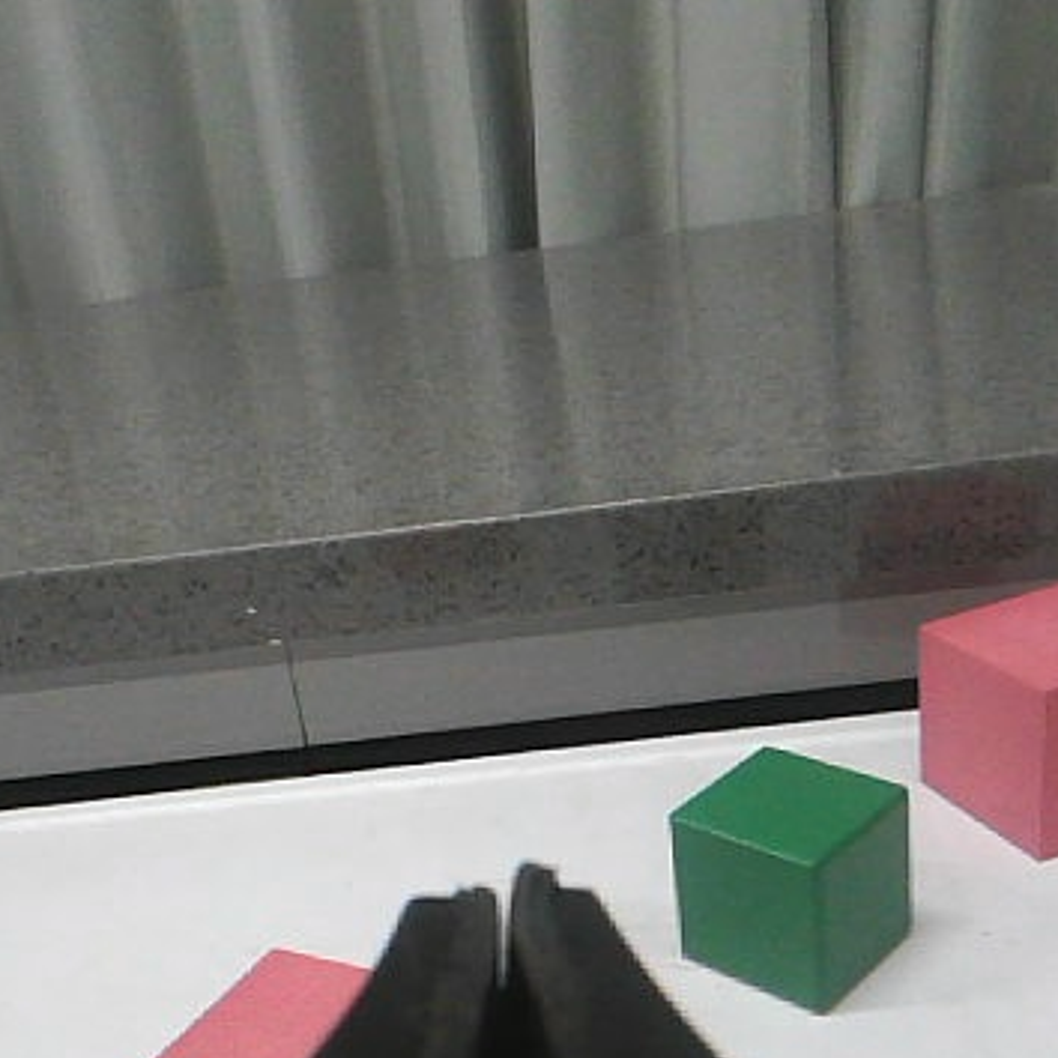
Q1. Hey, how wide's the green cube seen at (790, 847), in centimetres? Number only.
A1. 7.1

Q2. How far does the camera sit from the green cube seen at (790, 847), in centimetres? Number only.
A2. 39.0

